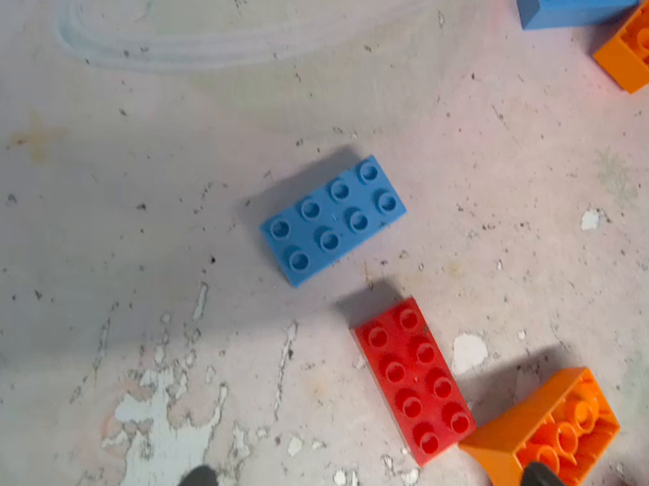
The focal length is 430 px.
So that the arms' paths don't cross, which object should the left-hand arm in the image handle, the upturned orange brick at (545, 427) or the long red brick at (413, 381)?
the long red brick
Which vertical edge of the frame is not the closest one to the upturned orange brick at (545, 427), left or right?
left
